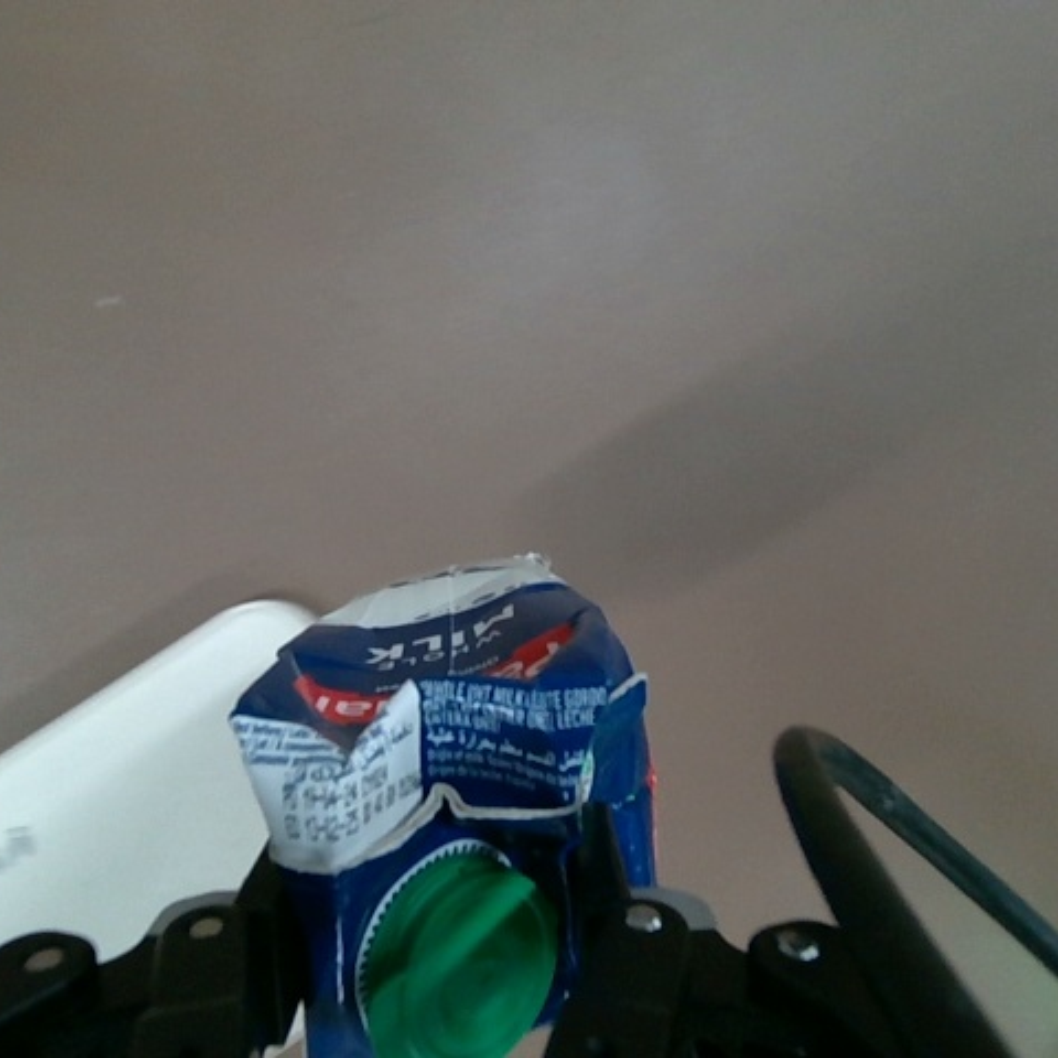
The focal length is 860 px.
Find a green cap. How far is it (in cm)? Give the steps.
Location: (459, 959)
Endpoints: (364, 954), (556, 954)
Size in the image = 556 - 364 = 192 px
Physical size ≈ 2.8 cm
Depth = focal length × physical size / size in the image = 860 × 2.8 / 192 = 12.5 cm
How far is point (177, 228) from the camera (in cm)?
42.6
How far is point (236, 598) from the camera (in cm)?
44.8
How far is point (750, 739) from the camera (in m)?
0.505
